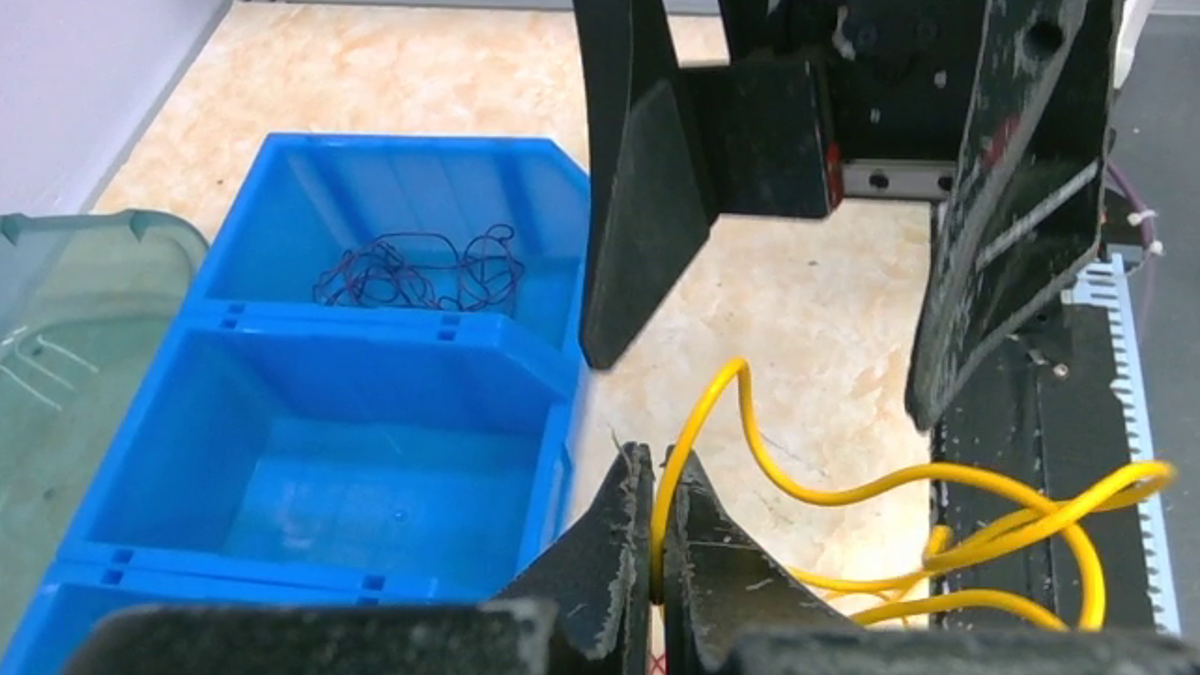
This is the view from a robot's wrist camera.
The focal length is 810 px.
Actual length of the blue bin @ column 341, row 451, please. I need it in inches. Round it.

I'd guess 10in.

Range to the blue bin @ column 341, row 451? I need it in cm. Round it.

The depth is 55cm.

